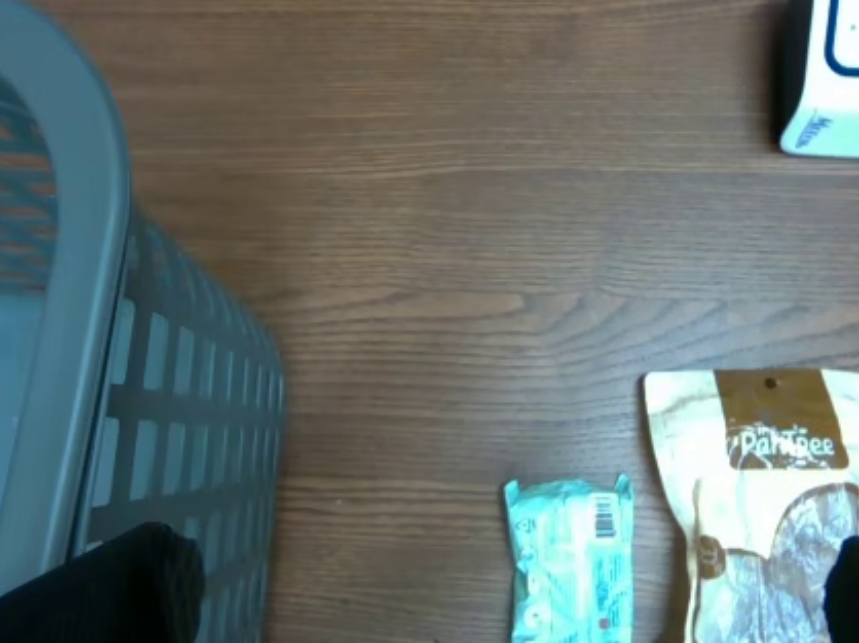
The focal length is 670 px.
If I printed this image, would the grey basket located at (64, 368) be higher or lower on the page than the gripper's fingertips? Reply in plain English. In the image, the grey basket located at (64, 368) appears higher than the gripper's fingertips.
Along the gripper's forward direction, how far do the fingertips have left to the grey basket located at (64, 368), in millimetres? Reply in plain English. The forward distance from the fingertips along the gripper's pointing direction to the grey basket located at (64, 368) is 62 mm.
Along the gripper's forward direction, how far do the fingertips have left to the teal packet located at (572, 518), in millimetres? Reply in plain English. The forward distance from the fingertips along the gripper's pointing direction to the teal packet located at (572, 518) is 233 mm.
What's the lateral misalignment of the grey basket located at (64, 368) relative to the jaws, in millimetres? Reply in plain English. The horizontal offset in the image from the tool tip to the grey basket located at (64, 368) is 101 mm left.
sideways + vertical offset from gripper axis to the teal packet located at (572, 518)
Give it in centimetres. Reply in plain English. To line the gripper up with the teal packet located at (572, 518) in its own frame, it should move 3.8 cm right and 20.1 cm down.
